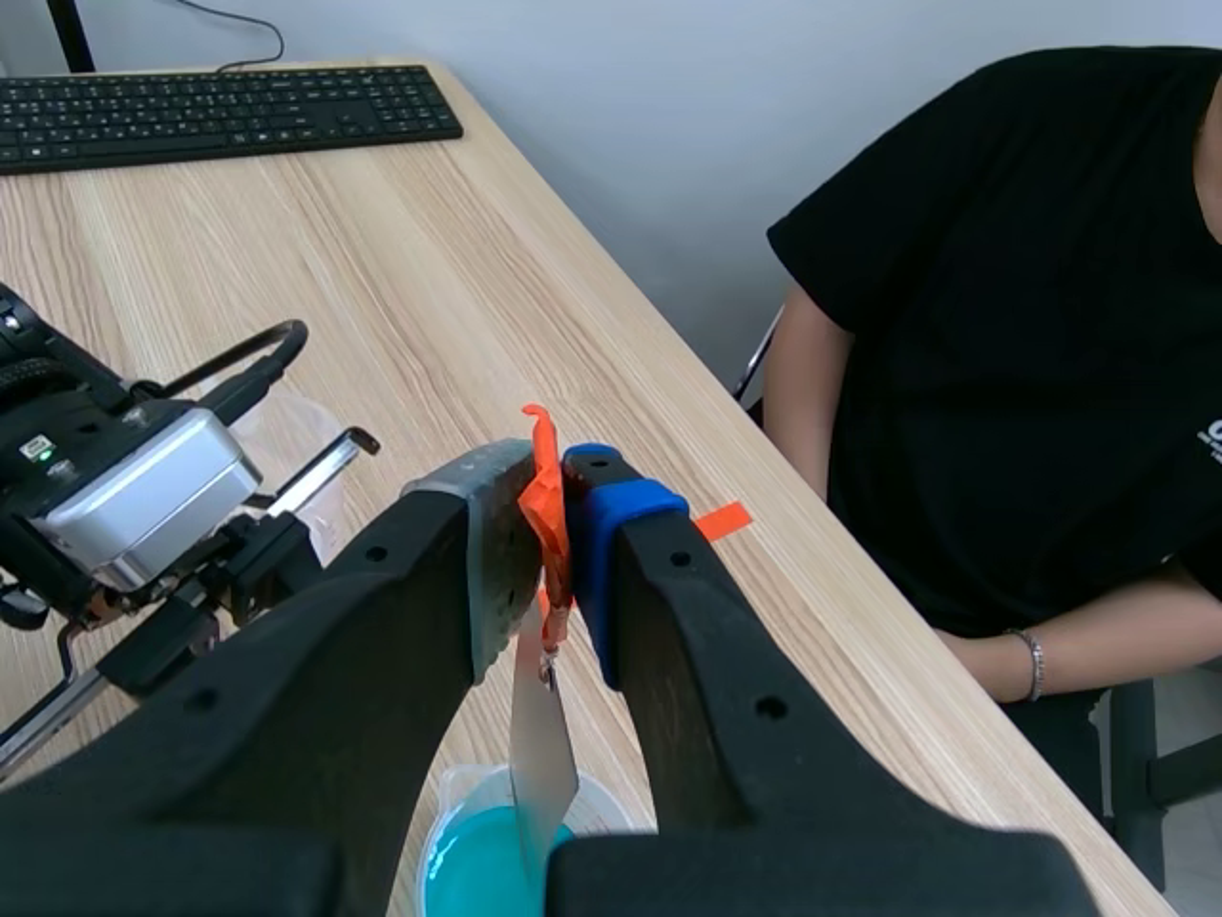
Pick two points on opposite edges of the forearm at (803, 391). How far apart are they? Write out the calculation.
Physical size ≈ 7.4 cm
Edges: (765, 385), (838, 397)
Size in the image = sqrt((838 - 765)^2 + (397 - 385)^2) = 74 px
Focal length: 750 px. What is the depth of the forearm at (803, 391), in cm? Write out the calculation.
Distance from the camera = focal length * physical size / size in the image = 750 * 7.4 / 74 = 75.0 cm
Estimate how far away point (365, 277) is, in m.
0.604
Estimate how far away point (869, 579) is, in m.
0.535
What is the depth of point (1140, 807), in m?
1.176
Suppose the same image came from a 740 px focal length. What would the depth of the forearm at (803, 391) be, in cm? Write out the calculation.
Distance from the camera = focal length * physical size / size in the image = 740 * 7.4 / 74 = 74.0 cm
